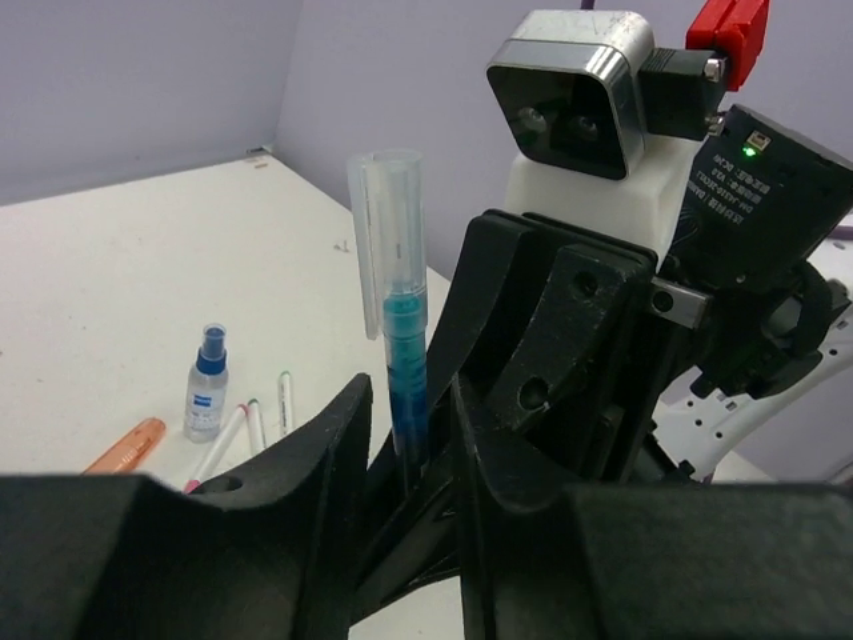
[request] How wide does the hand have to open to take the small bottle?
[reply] about 30 mm
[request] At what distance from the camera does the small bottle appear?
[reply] about 424 mm
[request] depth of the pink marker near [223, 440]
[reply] about 479 mm
